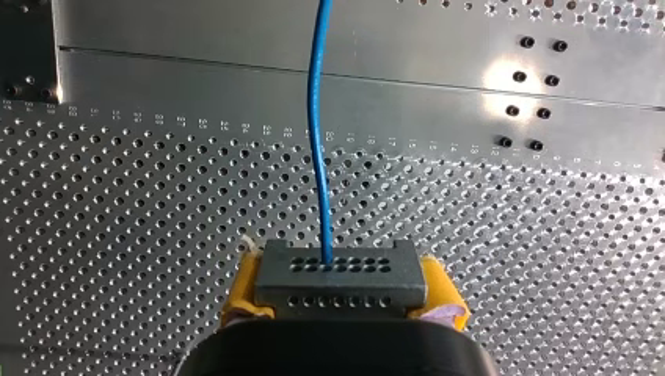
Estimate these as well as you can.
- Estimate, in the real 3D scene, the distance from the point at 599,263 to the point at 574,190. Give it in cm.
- About 8.9 cm.
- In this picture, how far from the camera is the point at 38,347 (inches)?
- About 20.4 in.
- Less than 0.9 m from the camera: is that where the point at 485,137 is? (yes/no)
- Yes.
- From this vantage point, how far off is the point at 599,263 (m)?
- About 0.491 m.
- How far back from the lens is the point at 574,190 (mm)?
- About 466 mm.
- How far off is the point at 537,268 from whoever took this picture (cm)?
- About 49.2 cm.
